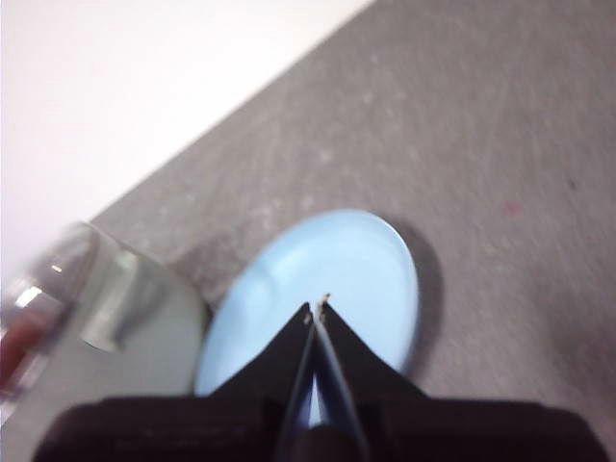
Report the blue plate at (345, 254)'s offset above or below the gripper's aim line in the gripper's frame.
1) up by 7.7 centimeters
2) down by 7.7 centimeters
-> 2
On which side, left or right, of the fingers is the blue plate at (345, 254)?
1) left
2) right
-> 2
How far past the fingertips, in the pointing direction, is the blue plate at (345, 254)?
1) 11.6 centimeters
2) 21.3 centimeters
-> 2
